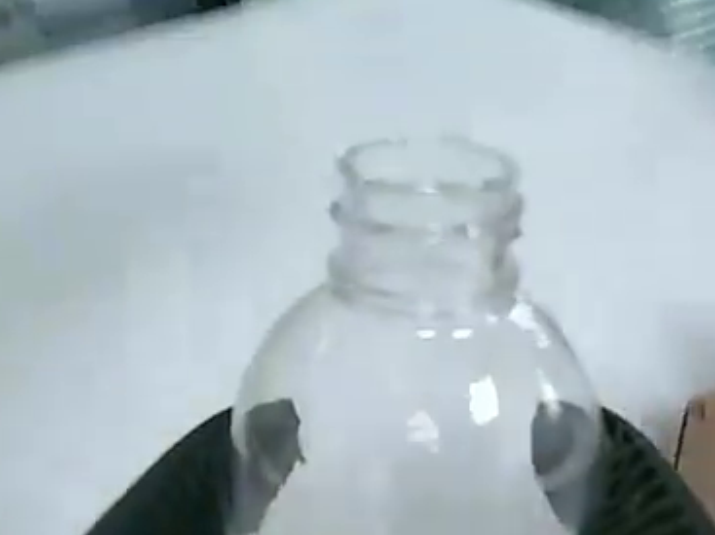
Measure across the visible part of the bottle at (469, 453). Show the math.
Actual span ≈ 4.4 cm
Edge pixels: (238, 453), (597, 453)
Span in the image = 597 - 238 = 359 px
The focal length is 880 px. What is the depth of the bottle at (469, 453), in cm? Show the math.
Depth = focal length * actual span / span in the image = 880 * 4.4 / 359 = 10.8 cm
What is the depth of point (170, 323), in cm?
34.3
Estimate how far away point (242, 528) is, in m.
0.106
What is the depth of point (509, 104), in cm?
49.4
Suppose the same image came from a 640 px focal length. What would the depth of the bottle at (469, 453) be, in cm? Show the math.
Depth = focal length * actual span / span in the image = 640 * 4.4 / 359 = 7.8 cm
